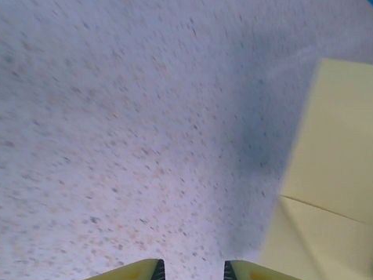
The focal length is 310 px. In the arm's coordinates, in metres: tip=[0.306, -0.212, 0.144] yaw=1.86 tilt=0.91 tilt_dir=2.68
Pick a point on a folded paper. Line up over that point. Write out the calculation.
Folded paper: pixel (355, 187)
Spot straight below the gripper: (55, 237)
Error right in the picture ≈ 0.150 m
Error up in the picture ≈ 0.034 m
Picture right, in the arm's axes = (cos(yaw), sin(yaw)) = (cos(1.86), sin(1.86)) = (-0.285, 0.958)
Picture up, in the arm's axes = (-sin(yaw), cos(yaw)) = (-0.958, -0.285)
Move = error right · picture right + error up · picture up = 0.150 · (-0.285, 0.958) + 0.034 · (-0.958, -0.285) = (-0.075, 0.134) m
Target = tip + move = (0.306, -0.212) + (-0.075, 0.134) = (0.231, -0.078) m
Length of the move = √((-0.075)² + 0.134²) = 0.154 m
Already lined up (within 0.02 m)? 0.154 ≥ 0.02, so no
